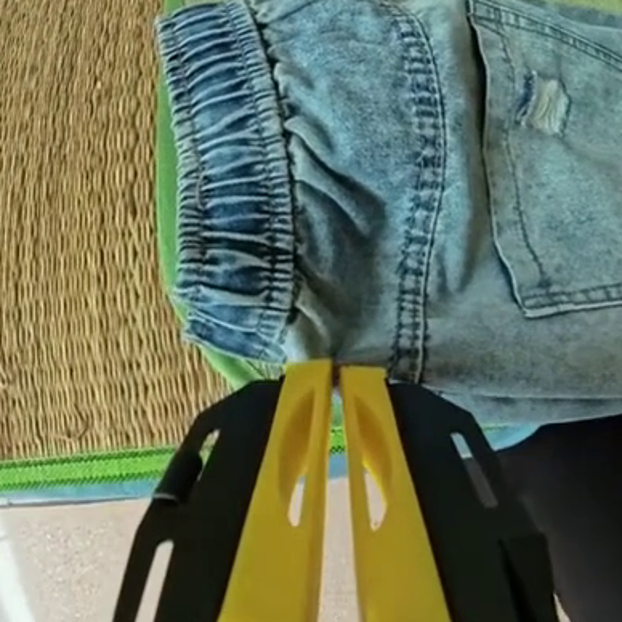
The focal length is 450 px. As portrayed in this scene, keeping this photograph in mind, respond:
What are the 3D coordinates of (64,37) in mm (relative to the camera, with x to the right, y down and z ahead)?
(-248, -285, 381)

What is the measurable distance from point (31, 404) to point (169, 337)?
0.411 feet

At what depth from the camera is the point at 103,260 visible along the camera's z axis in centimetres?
34.1

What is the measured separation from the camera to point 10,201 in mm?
346

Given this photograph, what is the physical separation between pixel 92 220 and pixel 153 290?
0.083 meters

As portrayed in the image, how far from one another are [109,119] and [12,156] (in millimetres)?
97

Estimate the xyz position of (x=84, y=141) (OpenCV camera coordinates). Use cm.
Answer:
(-19.8, -15.3, 36.1)

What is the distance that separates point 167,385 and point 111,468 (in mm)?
77

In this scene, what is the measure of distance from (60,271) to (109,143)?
11.9 cm

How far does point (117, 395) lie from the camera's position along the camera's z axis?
12.61 inches

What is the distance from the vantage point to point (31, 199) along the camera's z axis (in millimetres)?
348

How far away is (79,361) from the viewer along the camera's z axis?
323 millimetres

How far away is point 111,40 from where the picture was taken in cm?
38.3

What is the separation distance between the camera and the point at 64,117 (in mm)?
363

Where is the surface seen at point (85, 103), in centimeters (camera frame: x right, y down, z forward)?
(-20.4, -19.4, 36.7)

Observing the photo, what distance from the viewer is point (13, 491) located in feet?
0.962

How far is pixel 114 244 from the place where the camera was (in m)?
0.345
